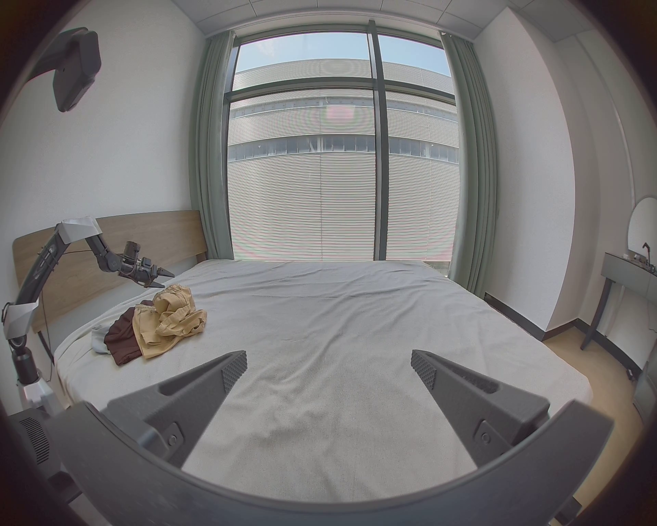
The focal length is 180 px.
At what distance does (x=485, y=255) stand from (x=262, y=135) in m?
2.310

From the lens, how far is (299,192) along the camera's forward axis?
1.497 metres

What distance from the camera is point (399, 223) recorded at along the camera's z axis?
1.446 metres

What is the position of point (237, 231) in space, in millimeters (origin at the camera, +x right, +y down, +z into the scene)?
(-868, -306, 1571)

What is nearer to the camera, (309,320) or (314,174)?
(309,320)

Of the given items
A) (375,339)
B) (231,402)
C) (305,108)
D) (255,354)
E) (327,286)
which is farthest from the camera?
(305,108)

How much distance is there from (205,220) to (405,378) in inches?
70.35

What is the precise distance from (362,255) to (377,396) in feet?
4.528

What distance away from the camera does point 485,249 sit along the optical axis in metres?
1.284

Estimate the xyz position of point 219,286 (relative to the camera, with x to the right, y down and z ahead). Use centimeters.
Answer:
(-63.2, 13.2, 92.8)

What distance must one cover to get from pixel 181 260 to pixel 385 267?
1589 millimetres

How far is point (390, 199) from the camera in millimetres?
1400

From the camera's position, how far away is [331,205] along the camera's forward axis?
1529mm

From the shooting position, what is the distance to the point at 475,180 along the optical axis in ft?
3.832

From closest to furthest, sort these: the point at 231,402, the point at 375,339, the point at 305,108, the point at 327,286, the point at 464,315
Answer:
the point at 231,402, the point at 375,339, the point at 464,315, the point at 327,286, the point at 305,108

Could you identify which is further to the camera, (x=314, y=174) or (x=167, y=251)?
(x=314, y=174)

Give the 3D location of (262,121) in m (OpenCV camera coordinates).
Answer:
(-0.617, -1.319, 1.324)

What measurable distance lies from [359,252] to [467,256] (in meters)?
1.002

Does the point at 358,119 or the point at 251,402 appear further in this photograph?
the point at 358,119

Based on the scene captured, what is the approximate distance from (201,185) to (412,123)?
1948mm

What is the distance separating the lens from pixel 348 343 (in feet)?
1.703

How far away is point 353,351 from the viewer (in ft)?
1.583

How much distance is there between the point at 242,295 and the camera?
840 mm
